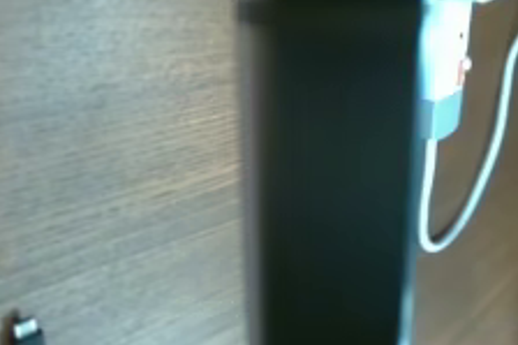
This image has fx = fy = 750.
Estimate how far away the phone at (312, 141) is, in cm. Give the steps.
Physical size ≈ 1.1 cm
Opposite edges: (248, 141), (417, 141)
Size in the image = 417 − 248 = 169 px
Depth = focal length × physical size / size in the image = 750 × 1.1 / 169 = 4.9 cm
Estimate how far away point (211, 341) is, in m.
0.387
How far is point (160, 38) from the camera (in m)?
0.313
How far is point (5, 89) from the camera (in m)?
0.258
